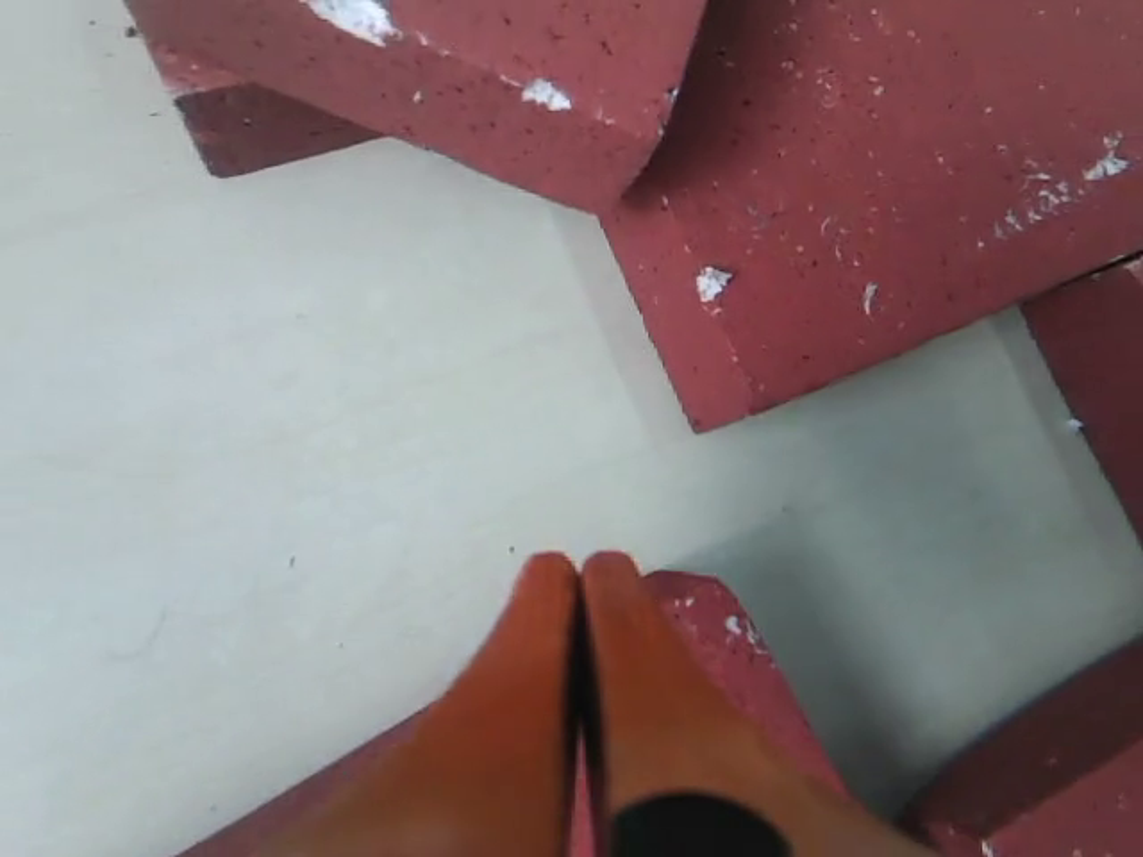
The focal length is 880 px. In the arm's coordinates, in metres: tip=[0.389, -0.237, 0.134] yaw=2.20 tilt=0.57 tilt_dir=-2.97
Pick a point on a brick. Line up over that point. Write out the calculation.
Brick: at (879, 174)
Where the gripper would land: (441, 568)
Gap right in the image ≈ 0.114 m
Gap up in the image ≈ 0.110 m
Image right, in the arm's axes = (cos(yaw), sin(yaw)) = (cos(2.20), sin(2.20)) = (-0.589, 0.808)
Image up, in the arm's axes = (-sin(yaw), cos(yaw)) = (-0.808, -0.589)
Move = gap right × image right + gap up × image up = 0.114 × (-0.589, 0.808) + 0.110 × (-0.808, -0.589) = (-0.156, 0.027) m
Target = tip + move = (0.389, -0.237) + (-0.156, 0.027) = (0.233, -0.210) m
Distance to move = √((-0.156)² + 0.027²) = 0.158 m
Lined up before moving (within 0.02 m)? 0.158 ≥ 0.02, so no
